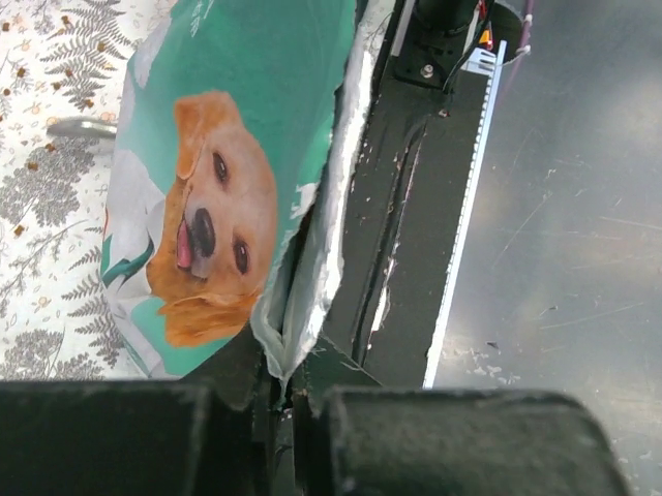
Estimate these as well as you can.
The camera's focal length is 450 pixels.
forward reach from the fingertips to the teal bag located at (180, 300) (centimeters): 3
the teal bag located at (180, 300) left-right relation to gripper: left
